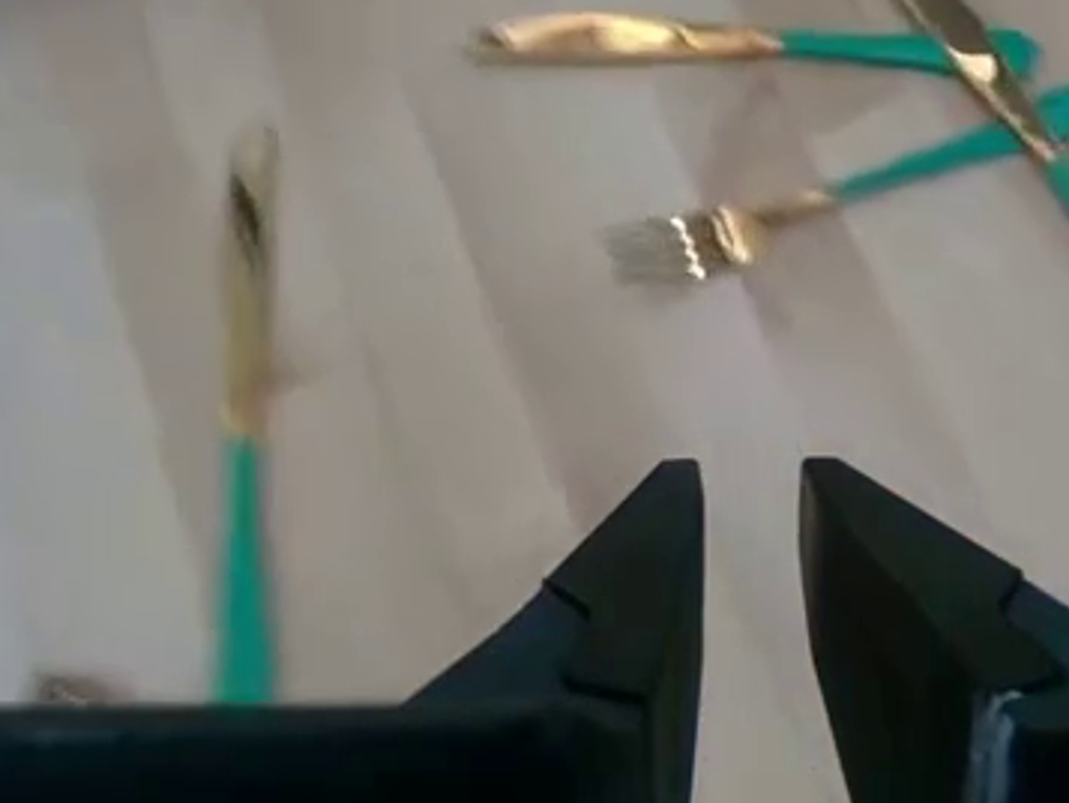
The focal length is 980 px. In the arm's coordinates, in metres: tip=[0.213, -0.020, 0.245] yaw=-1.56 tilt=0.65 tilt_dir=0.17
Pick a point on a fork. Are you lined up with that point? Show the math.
Fork: at (693, 247)
Going straight down, the gripper lands at: (772, 595)
Offset right in the picture ~ -0.027 m
Offset up in the picture ~ 0.132 m
Picture right, in the arm's axes = (cos(yaw), sin(yaw)) = (cos(-1.56), sin(-1.56)) = (0.011, -1.000)
Picture up, in the arm's axes = (-sin(yaw), cos(yaw)) = (1.000, 0.011)
Move = offset right * picture right + offset up * picture up = -0.027 * (0.011, -1.000) + 0.132 * (1.000, 0.011) = (0.132, 0.028) m
Target = tip + move = (0.213, -0.020) + (0.132, 0.028) = (0.345, 0.008) m
Distance to move = sqrt(0.132**2 + 0.028**2) = 0.135 m
Lined up (within 0.02 m)? 0.135 >= 0.02, so no
